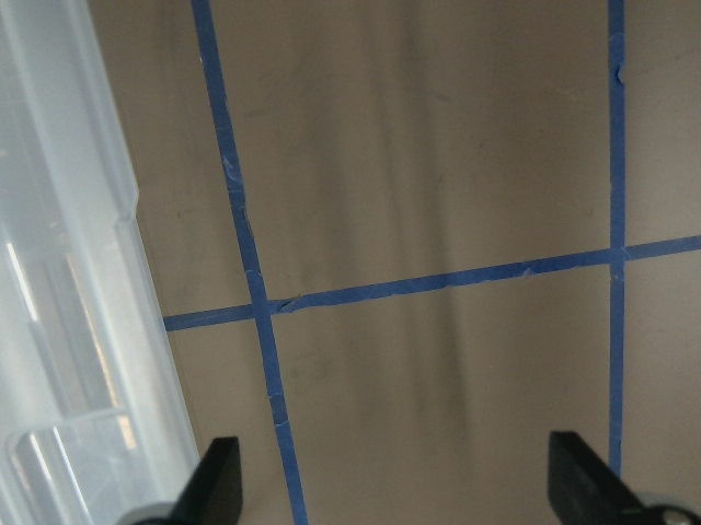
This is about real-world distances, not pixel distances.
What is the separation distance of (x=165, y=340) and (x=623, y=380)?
31.9 cm

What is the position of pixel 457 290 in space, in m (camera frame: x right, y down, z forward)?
(0.066, 0.021, 0.335)

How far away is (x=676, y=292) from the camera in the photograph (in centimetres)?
34.9

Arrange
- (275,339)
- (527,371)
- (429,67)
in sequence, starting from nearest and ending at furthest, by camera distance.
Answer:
(429,67) → (275,339) → (527,371)

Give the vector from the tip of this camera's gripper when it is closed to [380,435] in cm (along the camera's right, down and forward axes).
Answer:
(0.6, 6.5, 19.9)

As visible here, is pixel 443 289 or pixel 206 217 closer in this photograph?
pixel 206 217

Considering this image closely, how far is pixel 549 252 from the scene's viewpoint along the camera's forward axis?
1.095 feet

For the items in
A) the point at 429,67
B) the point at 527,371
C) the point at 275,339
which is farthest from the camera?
the point at 527,371

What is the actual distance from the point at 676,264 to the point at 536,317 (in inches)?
4.02

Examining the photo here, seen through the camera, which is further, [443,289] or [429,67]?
[443,289]

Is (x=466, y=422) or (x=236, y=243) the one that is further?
(x=466, y=422)

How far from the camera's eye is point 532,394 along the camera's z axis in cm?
36.0

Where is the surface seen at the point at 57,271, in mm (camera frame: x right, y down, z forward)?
(-180, 8, 303)

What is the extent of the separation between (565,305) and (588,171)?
0.298 ft

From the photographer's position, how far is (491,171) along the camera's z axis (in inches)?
12.48

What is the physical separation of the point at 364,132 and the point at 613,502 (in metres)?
0.24

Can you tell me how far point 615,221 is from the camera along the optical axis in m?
0.33

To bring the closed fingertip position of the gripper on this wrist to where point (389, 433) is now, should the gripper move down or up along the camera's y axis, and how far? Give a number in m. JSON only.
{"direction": "down", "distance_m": 0.064}

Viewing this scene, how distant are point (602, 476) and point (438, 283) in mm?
218

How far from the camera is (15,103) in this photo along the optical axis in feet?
0.92

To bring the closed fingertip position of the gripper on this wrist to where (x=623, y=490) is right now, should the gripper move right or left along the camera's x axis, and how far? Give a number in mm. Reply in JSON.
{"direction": "right", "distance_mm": 49}

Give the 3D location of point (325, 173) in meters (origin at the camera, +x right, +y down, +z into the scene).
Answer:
(-0.019, -0.052, 0.308)

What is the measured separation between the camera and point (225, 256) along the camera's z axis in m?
0.32

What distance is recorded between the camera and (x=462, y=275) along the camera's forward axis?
33.3cm

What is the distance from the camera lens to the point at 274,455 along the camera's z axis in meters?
0.35

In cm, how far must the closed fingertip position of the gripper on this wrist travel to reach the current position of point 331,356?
18.2
